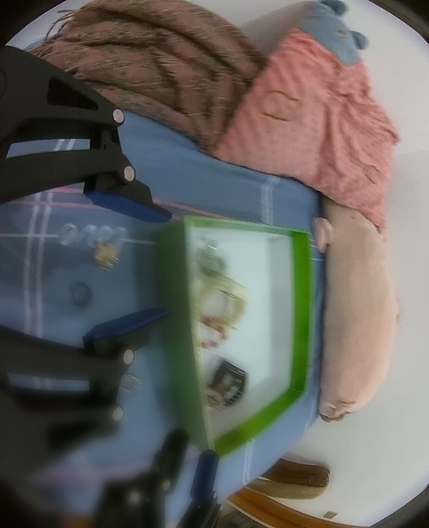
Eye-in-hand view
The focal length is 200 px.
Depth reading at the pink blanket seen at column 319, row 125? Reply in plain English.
0.252 m.
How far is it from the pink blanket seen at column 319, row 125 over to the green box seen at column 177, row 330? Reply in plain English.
Around 0.367 m, point to point.
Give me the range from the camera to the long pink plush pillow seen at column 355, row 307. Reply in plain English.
The long pink plush pillow seen at column 355, row 307 sits about 0.396 m away.
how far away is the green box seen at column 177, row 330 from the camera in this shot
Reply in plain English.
The green box seen at column 177, row 330 sits about 0.173 m away.
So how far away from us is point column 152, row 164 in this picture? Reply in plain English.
0.203 m from the camera.
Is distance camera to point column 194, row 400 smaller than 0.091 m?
no
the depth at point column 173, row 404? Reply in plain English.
Estimated at 0.207 m.
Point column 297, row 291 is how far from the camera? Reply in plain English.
Maybe 0.295 m.
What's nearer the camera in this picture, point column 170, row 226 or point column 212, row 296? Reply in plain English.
Point column 170, row 226 is in front.
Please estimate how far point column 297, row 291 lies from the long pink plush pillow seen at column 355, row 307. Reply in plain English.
Close to 0.237 m.
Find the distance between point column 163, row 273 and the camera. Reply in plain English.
About 0.187 m from the camera.
